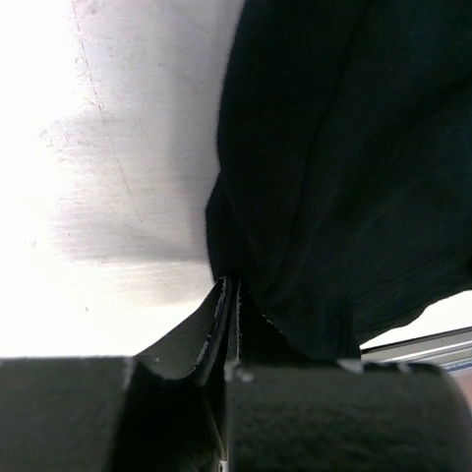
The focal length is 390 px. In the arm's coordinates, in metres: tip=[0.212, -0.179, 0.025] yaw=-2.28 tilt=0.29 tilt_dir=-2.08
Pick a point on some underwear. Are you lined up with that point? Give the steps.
Underwear: at (379, 157)
Where the gripper would land: (230, 266)
Gap right in the image ~ 0.054 m
Gap up in the image ~ 0.043 m
Image right, in the arm's axes = (cos(yaw), sin(yaw)) = (cos(-2.28), sin(-2.28)) = (-0.651, -0.759)
Image up, in the arm's axes = (-sin(yaw), cos(yaw)) = (0.759, -0.651)
Move = gap right * image right + gap up * image up = 0.054 * (-0.651, -0.759) + 0.043 * (0.759, -0.651) = (-0.003, -0.069) m
New position = tip + move = (0.212, -0.179) + (-0.003, -0.069) = (0.209, -0.248) m
Distance to move = sqrt((-0.003)**2 + (-0.069)**2) = 0.069 m
Lined up (within 0.02 m)? 0.069 >= 0.02, so no
